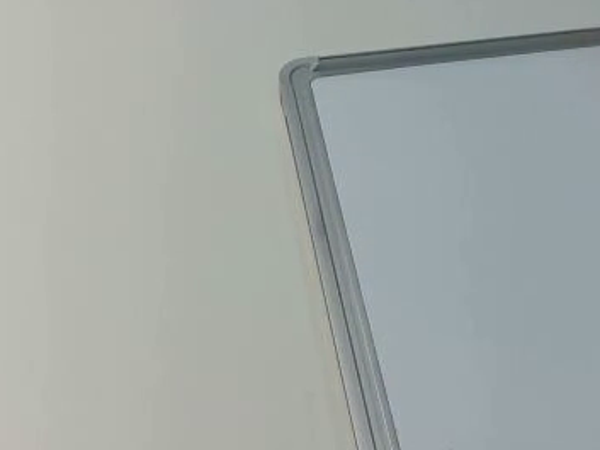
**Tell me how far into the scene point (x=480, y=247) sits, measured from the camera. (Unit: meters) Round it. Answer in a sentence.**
It's roughly 0.52 m from the lens.

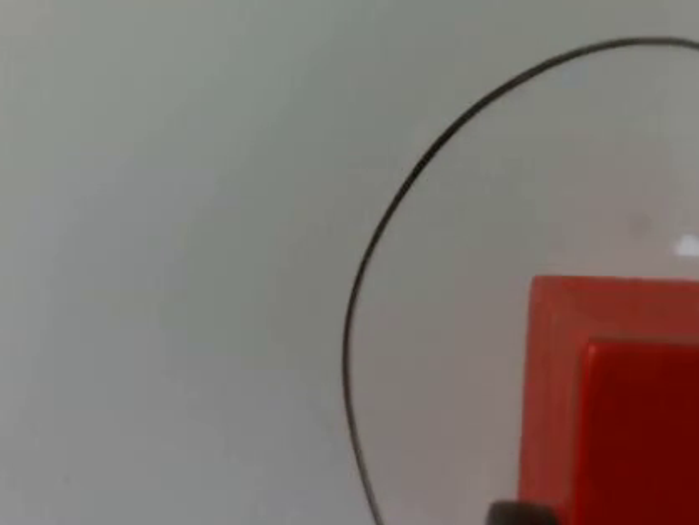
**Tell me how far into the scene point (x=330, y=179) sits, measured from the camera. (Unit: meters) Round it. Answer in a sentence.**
It's roughly 0.15 m from the lens.

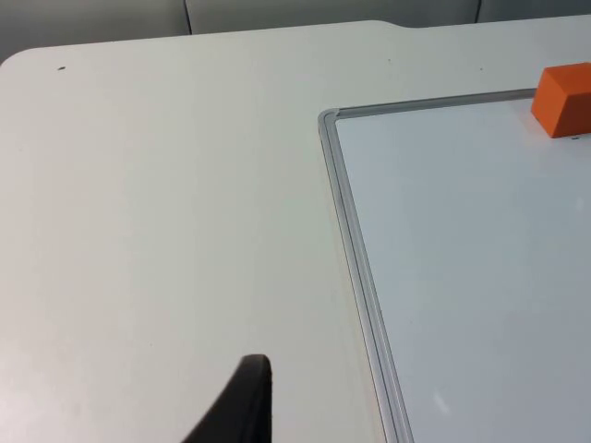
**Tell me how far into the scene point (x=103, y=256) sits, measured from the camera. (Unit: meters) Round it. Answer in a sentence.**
It's roughly 0.49 m from the lens.

